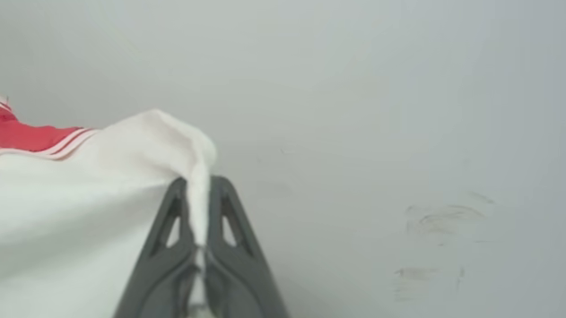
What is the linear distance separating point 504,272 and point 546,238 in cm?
6.9

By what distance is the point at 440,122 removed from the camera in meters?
0.532

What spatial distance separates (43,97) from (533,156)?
0.602 meters

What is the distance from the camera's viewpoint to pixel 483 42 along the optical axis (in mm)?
489

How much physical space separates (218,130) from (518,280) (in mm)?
447

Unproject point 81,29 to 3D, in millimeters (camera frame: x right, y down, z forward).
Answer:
(-242, -159, 495)

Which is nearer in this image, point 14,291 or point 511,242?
point 14,291

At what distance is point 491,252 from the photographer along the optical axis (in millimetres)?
617

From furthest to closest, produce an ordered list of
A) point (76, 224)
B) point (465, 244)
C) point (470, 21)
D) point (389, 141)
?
point (465, 244) → point (389, 141) → point (470, 21) → point (76, 224)

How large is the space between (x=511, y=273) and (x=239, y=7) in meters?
0.493

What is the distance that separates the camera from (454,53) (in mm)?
495

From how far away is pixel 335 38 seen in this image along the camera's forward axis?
0.492m

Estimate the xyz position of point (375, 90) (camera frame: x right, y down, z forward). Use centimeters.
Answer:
(10.0, -7.6, 51.8)

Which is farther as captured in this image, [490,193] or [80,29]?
[490,193]

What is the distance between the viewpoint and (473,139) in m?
0.540

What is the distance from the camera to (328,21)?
48.4 centimetres

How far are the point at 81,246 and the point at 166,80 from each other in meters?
0.435

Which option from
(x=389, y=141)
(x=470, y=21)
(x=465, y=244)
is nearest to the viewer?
(x=470, y=21)

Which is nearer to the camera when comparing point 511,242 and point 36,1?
point 36,1

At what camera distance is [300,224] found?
614 mm

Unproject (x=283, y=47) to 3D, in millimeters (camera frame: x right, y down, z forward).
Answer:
(-1, -124, 499)

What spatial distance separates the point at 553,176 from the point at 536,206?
0.042 meters

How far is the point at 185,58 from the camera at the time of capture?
50.8 centimetres
